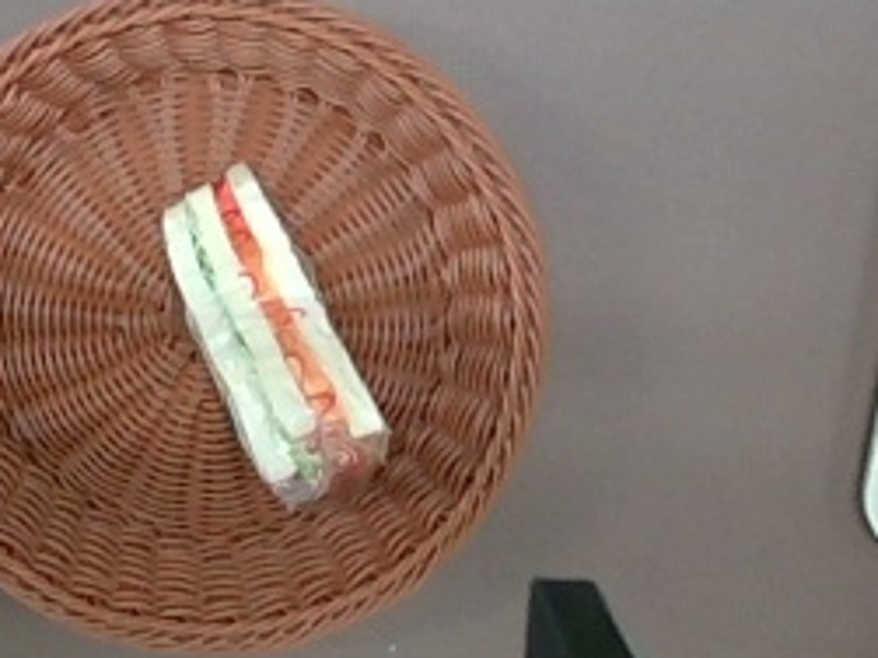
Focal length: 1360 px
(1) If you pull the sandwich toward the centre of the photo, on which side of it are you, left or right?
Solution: Right.
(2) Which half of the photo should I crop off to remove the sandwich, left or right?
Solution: Left.
